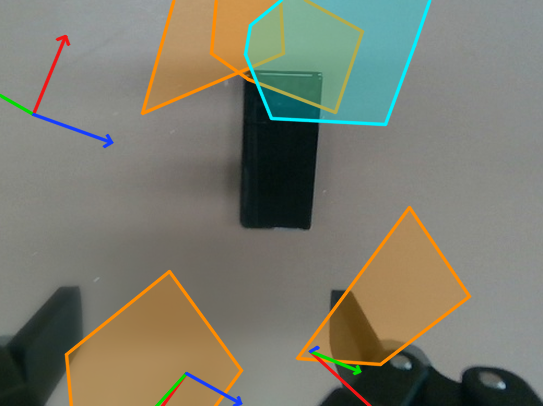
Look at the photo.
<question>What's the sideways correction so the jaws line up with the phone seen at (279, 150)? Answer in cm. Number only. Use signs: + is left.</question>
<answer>-5.2</answer>
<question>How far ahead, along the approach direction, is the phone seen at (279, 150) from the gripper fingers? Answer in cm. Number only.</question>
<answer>23.8</answer>
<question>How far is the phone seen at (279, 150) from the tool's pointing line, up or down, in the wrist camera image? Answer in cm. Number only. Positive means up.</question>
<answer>2.8</answer>
